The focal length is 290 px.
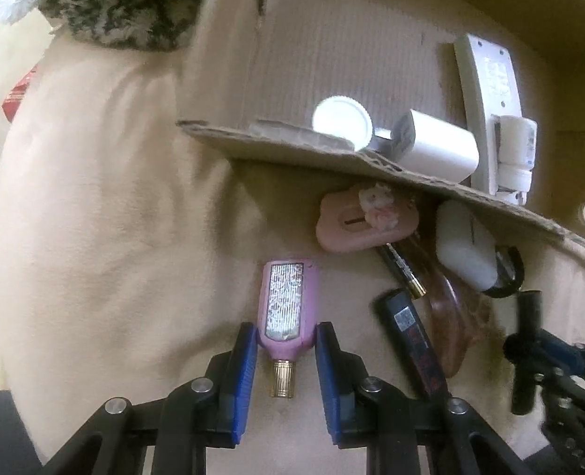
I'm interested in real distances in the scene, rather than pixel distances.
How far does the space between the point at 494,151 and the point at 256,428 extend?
21.5 centimetres

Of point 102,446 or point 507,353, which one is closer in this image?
point 102,446

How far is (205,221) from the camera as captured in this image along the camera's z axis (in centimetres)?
13.6

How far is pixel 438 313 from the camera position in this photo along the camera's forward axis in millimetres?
150

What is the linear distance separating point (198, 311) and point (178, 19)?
0.602ft

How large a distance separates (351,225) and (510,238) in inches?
5.26

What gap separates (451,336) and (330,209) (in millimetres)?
107

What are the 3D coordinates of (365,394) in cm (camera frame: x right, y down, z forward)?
(2.1, 4.4, 7.1)

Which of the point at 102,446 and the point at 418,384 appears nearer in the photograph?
the point at 102,446

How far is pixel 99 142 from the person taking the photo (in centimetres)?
13.4

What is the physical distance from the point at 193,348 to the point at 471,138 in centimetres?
17.9

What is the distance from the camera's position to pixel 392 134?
14.3cm

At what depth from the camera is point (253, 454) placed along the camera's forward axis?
122 millimetres

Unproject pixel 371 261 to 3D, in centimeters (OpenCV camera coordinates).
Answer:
(4.2, 1.2, 14.7)

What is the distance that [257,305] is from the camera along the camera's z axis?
13.5 cm

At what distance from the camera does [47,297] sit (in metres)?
0.118

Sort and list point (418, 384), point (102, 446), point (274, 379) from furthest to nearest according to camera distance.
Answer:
point (418, 384), point (274, 379), point (102, 446)

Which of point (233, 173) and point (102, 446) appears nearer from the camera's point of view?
point (102, 446)

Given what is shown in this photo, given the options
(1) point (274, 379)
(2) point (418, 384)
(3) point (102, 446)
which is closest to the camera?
(3) point (102, 446)

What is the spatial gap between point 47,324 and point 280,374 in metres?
0.137

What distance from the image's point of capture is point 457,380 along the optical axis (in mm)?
145

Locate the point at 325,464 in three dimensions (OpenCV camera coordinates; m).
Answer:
(0.019, 0.128, 0.126)

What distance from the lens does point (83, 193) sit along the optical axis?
5.08 inches
